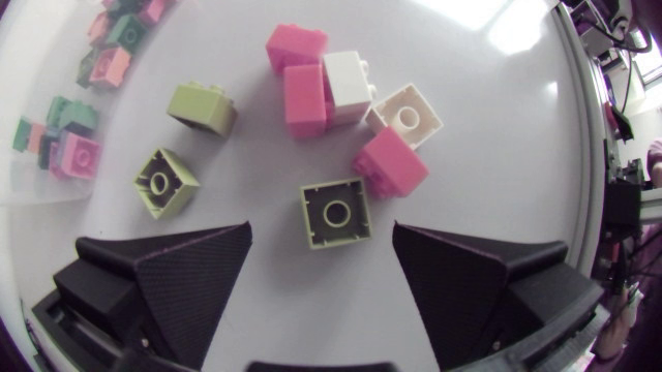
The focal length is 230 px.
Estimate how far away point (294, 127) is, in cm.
11.8
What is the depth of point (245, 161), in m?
0.138
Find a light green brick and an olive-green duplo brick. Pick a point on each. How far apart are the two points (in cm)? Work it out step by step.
Light green brick: at (167, 184), depth: about 11.4 cm
Olive-green duplo brick: at (334, 202), depth: about 11.4 cm
Gap across the image: about 9.6 cm
Depth gap = 11.4 - 11.4 = 0.0 cm
Distance = sqrt(gap across the image^2 + depth gap^2) = sqrt(9.6^2 + 0.0^2) = 9.6 cm
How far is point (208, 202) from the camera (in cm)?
13.4
